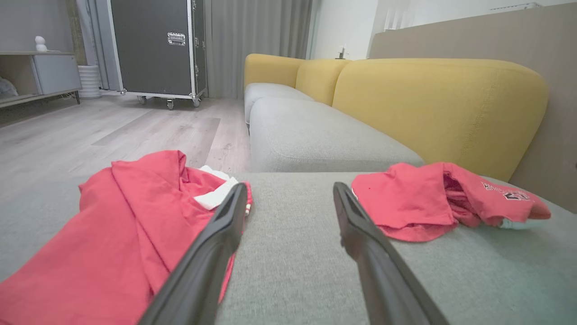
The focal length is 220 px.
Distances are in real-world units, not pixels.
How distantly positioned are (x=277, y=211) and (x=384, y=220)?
146 mm

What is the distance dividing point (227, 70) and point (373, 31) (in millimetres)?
2270

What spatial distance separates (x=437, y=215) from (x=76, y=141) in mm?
1932

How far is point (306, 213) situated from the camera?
0.307 m

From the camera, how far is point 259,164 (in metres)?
0.731

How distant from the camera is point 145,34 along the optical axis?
6.579ft

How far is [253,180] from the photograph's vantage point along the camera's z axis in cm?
39.9

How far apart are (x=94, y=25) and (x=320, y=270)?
3.981m

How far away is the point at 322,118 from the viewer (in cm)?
100.4

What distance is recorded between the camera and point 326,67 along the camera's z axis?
69.84 inches

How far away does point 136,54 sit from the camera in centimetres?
205.9

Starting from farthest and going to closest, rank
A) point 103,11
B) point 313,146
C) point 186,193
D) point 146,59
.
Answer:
point 103,11 > point 146,59 > point 313,146 > point 186,193

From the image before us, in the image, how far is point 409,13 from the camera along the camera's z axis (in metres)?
1.634

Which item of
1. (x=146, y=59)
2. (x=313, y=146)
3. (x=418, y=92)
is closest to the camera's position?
(x=313, y=146)

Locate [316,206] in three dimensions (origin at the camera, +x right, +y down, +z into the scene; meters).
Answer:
(0.041, 0.050, 0.327)

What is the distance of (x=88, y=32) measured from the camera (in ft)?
8.565

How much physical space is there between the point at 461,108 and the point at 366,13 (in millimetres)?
1534

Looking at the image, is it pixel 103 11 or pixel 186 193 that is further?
pixel 103 11

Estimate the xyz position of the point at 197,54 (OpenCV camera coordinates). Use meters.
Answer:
(-0.997, -1.288, 2.362)

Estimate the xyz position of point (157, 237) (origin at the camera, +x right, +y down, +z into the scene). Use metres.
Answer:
(-0.124, 0.061, 0.205)

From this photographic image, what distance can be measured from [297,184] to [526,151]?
2.941ft

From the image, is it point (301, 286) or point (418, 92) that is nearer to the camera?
point (301, 286)

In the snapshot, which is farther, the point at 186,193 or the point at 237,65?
the point at 237,65
